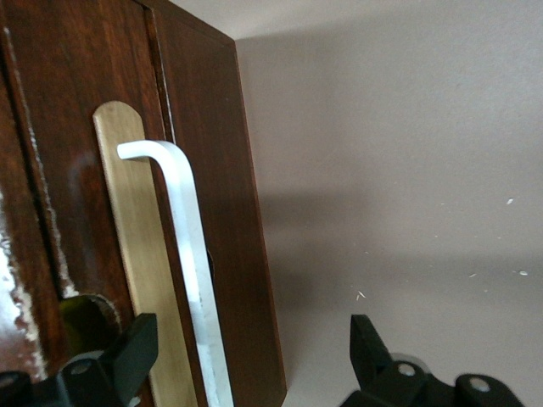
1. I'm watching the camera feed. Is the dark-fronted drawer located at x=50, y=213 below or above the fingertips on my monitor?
above
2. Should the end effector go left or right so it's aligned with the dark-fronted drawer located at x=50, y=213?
left
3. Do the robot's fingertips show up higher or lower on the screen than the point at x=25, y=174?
lower
